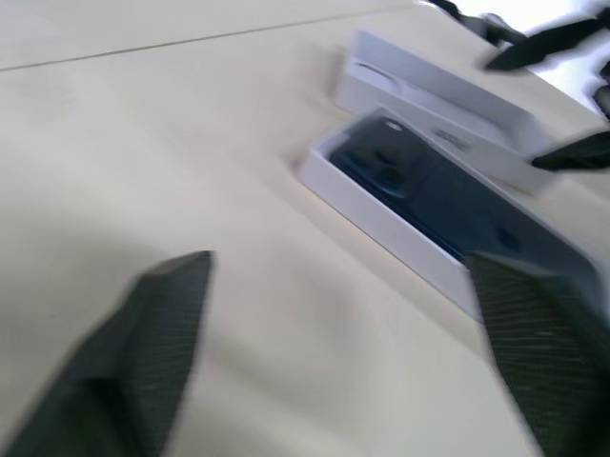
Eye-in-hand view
Depth reading at the surface at column 350, row 320 in centimetres?
15.6 cm

Depth reading at the surface at column 356, row 323 in centimetres?
15.6 cm

Depth reading at the surface at column 430, row 322 in centimetres?
17.3 cm

Depth reading at the surface at column 568, row 306 in centimetres?
6.5 cm

Depth reading at the surface at column 201, row 314 in centimetres?
9.0 cm

Depth reading at the surface at column 453, row 106 in centimetres?
35.4 cm

How far into the scene is the surface at column 285, row 163, counting from the camera in centimetres?
20.8 cm

